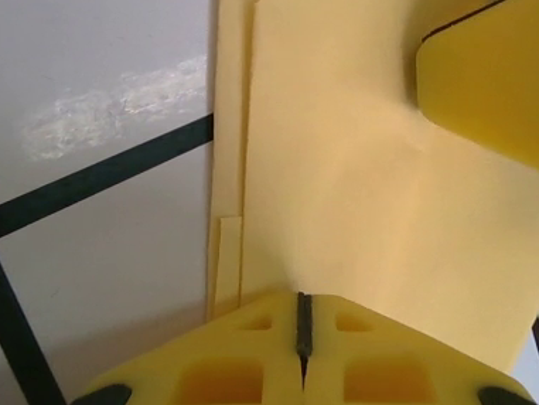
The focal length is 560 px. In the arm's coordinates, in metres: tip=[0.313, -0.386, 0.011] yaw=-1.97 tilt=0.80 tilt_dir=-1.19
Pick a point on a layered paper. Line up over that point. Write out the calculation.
Layered paper: pixel (384, 201)
Spot straight below the gripper: (291, 318)
Offset right in the picture ≈ 0.019 m
Offset up in the picture ≈ 0.020 m
Picture right, in the arm's axes = (cos(yaw), sin(yaw)) = (cos(-1.97), sin(-1.97)) = (-0.389, -0.921)
Picture up, in the arm's axes = (-sin(yaw), cos(yaw)) = (0.921, -0.389)
Move = offset right * picture right + offset up * picture up = 0.019 * (-0.389, -0.921) + 0.020 * (0.921, -0.389) = (0.011, -0.025) m
New position = tip + move = (0.313, -0.386) + (0.011, -0.025) = (0.324, -0.411) m
Distance to move = sqrt(0.011^2 + (-0.025)^2) = 0.027 m
Lined up before the move (within 0.02 m)? 0.027 >= 0.02, so no
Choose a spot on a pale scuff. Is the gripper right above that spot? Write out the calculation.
Pale scuff: pixel (115, 109)
Spot straight below the gripper: (291, 318)
Offset right in the picture ≈ -0.032 m
Offset up in the picture ≈ 0.034 m
Picture right, in the arm's axes = (cos(yaw), sin(yaw)) = (cos(-1.97), sin(-1.97)) = (-0.389, -0.921)
Picture up, in the arm's axes = (-sin(yaw), cos(yaw)) = (0.921, -0.389)
Move = offset right * picture right + offset up * picture up = -0.032 * (-0.389, -0.921) + 0.034 * (0.921, -0.389) = (0.044, 0.016) m
New position = tip + move = (0.313, -0.386) + (0.044, 0.016) = (0.357, -0.370) m
Distance to move = sqrt(0.044^2 + 0.016^2) = 0.047 m
Lined up (within 0.02 m)? 0.047 >= 0.02, so no
